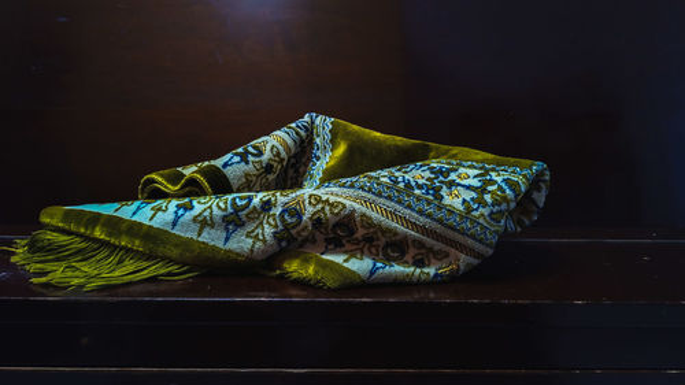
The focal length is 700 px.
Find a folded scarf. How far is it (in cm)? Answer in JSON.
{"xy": [299, 213], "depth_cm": 79.9}
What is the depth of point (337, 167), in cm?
91.3
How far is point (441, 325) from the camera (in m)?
0.75
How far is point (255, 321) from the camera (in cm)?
74.9
